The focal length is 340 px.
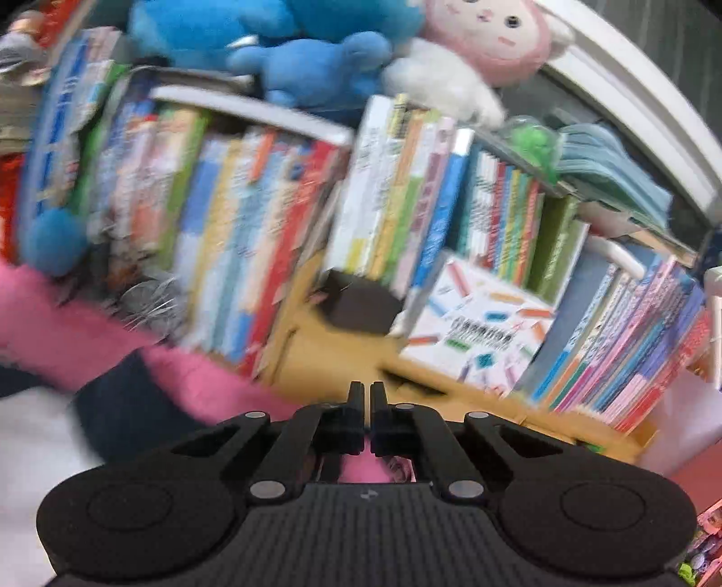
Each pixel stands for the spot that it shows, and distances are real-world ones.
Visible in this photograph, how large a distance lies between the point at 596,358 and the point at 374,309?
0.778ft

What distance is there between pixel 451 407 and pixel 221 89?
329 mm

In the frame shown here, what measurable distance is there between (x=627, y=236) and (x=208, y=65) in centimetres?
42.2

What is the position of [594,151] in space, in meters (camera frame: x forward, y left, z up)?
(0.271, -0.240, 0.171)

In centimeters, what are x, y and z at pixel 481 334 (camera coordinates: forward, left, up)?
(26.2, -9.1, -1.8)

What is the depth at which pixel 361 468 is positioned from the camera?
0.25 meters

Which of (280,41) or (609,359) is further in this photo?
(609,359)

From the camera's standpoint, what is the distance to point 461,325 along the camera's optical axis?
0.26 metres

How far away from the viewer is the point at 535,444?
73 mm

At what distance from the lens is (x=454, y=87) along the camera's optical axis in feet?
0.85

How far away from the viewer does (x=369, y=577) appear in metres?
0.04

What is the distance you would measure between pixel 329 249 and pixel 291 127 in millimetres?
112

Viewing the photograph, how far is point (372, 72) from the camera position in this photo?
240 mm

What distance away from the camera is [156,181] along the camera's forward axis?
9.51 inches

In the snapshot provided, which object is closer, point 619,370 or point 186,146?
point 186,146

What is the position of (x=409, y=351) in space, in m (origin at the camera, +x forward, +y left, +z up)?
(0.269, -0.032, -0.031)

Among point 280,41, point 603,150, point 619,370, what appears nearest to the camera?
point 280,41

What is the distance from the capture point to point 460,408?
27.6 cm

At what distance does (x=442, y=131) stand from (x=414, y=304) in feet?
0.51

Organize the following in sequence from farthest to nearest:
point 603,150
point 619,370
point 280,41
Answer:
point 619,370 → point 603,150 → point 280,41

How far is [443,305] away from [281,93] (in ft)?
0.70

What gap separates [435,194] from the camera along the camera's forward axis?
28.1cm

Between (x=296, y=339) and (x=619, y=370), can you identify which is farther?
(x=619, y=370)
